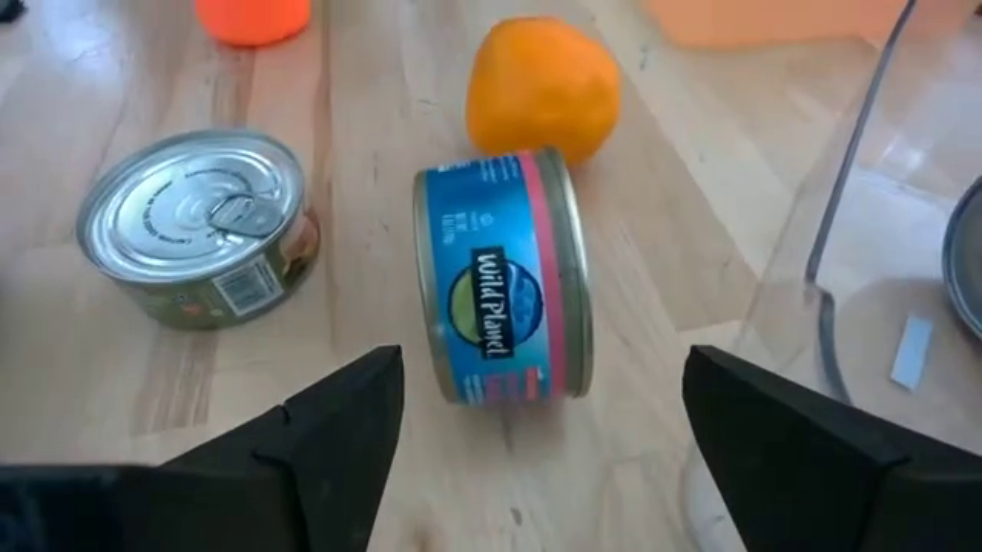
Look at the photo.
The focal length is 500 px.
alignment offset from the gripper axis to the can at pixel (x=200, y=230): left by 13 cm, up by 1 cm
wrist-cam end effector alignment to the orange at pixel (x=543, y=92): right by 1 cm, up by 6 cm
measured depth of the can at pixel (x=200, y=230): 19 cm
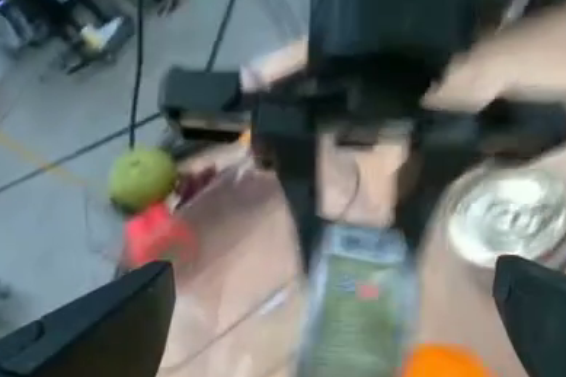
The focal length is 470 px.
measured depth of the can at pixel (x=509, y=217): 32 cm
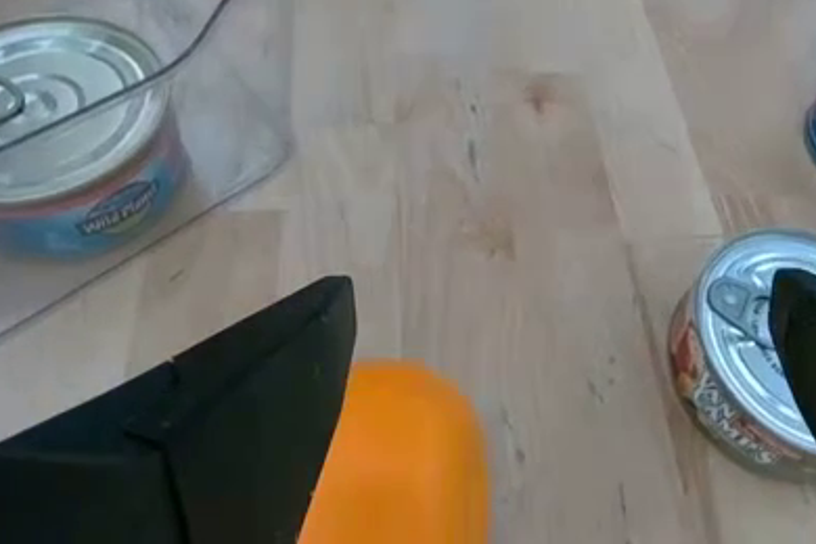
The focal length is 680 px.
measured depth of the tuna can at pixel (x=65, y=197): 21 cm
